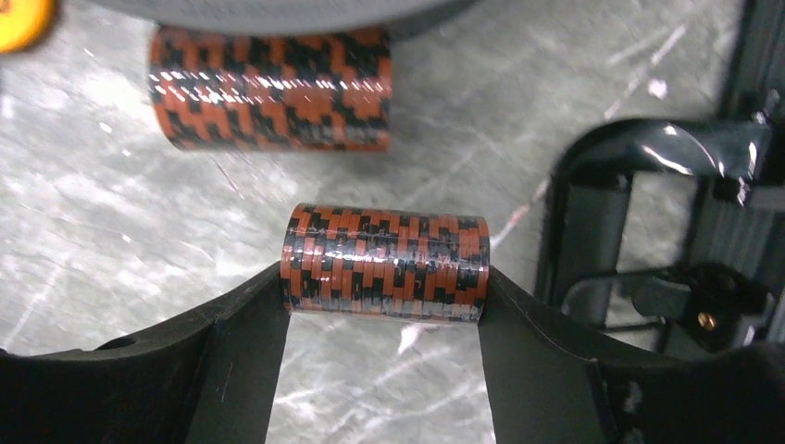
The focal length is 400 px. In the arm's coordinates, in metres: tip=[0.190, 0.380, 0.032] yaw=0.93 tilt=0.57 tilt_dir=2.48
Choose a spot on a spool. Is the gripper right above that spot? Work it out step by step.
Spool: pixel (252, 92)
Going straight down, the gripper lands at: (384, 270)
Offset right in the image: about -0.034 m
Offset up in the image: about 0.063 m
Image right, in the arm's axes = (cos(yaw), sin(yaw)) = (cos(0.93), sin(0.93)) = (0.598, 0.802)
Image up, in the arm's axes = (-sin(yaw), cos(yaw)) = (-0.802, 0.598)
Move = offset right * image right + offset up * image up = -0.034 * (0.598, 0.802) + 0.063 * (-0.802, 0.598) = (-0.071, 0.010) m
Goal = tip + move = (0.190, 0.380) + (-0.071, 0.010) = (0.119, 0.390) m
Distance to move = sqrt((-0.071)^2 + 0.010^2) = 0.072 m
Lined up (within 0.02 m)? 0.072 >= 0.02, so no
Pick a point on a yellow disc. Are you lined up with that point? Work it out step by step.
Yellow disc: pixel (25, 27)
Going straight down, the gripper lands at: (384, 270)
Offset right in the image: about -0.118 m
Offset up in the image: about 0.084 m
Image right, in the arm's axes = (cos(yaw), sin(yaw)) = (cos(0.93), sin(0.93)) = (0.598, 0.802)
Image up, in the arm's axes = (-sin(yaw), cos(yaw)) = (-0.802, 0.598)
Move = offset right * image right + offset up * image up = -0.118 * (0.598, 0.802) + 0.084 * (-0.802, 0.598) = (-0.138, -0.044) m
Goal = tip + move = (0.190, 0.380) + (-0.138, -0.044) = (0.052, 0.336) m
Distance to move = sqrt((-0.138)^2 + (-0.044)^2) = 0.145 m
Lined up (within 0.02 m)? 0.145 >= 0.02, so no
